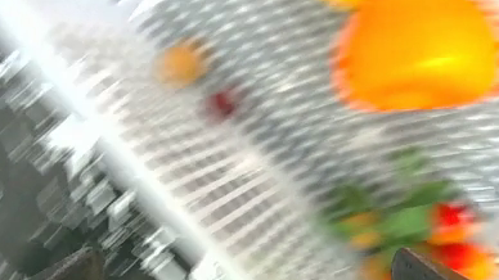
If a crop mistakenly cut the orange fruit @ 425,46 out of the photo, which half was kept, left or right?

Left.

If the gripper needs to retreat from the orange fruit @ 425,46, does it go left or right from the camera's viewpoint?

Left.

